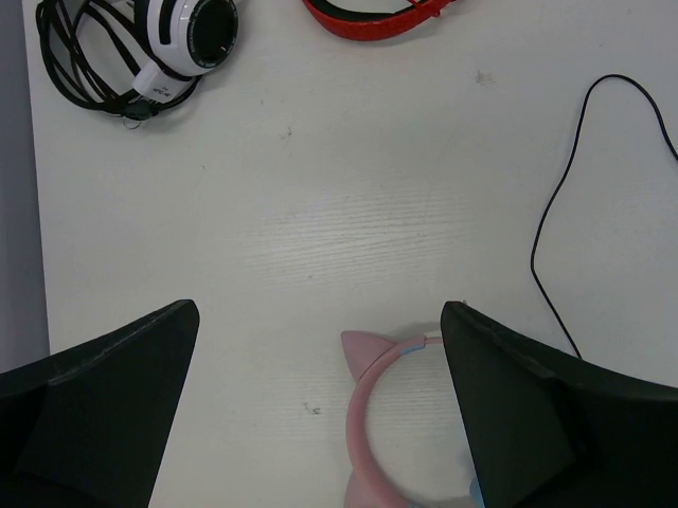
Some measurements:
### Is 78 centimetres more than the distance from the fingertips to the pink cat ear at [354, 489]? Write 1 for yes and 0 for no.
1

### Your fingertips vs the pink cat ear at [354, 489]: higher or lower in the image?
higher

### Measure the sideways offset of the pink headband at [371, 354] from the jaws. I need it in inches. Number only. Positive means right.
1.6

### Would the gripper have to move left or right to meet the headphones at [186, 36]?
left

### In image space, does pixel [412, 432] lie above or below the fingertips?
below

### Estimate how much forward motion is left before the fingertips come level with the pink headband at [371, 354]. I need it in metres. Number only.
0.101

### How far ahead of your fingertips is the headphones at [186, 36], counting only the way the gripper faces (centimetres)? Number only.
28.8

